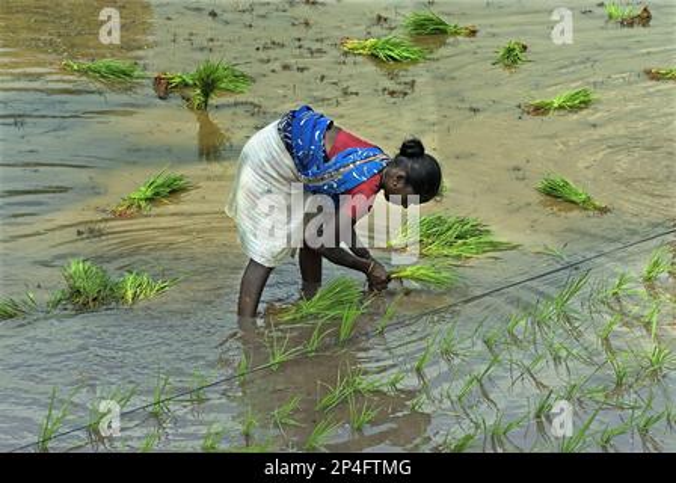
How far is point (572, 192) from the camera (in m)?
11.31
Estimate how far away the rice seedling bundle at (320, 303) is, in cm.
895.5
